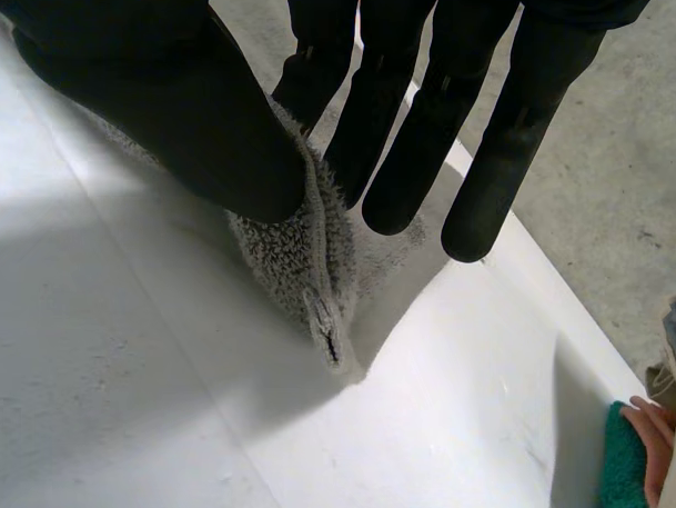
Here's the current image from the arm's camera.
line length the surface at (188, 435) to the teal cloth at (619, 479) - 253 mm
larger camera distance the surface at (188, 435) or the teal cloth at (619, 479) - the teal cloth at (619, 479)
depth of the surface at (644, 335) - 555 mm
sensor-to-surface at (615, 167) distance - 526 mm
camera range to the surface at (68, 365) - 108 mm
farther from camera (the surface at (664, 268) vs the surface at (1, 182)) - the surface at (664, 268)
the surface at (655, 447) z-depth - 247 mm
the surface at (615, 167) / the surface at (68, 365) distance - 595 mm
